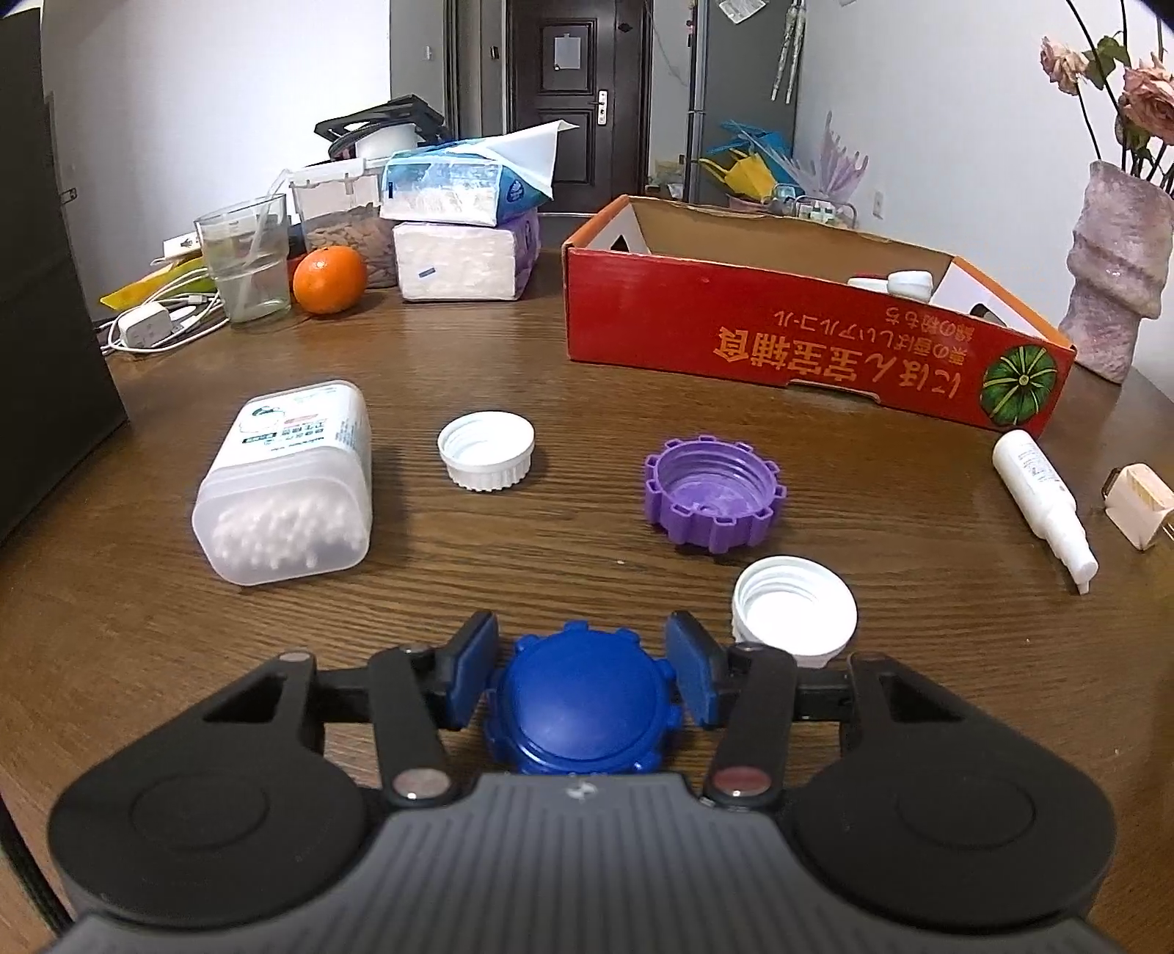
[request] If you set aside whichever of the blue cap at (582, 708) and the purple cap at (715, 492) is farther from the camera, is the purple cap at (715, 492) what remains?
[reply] no
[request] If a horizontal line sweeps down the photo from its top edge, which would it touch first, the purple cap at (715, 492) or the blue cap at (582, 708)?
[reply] the purple cap
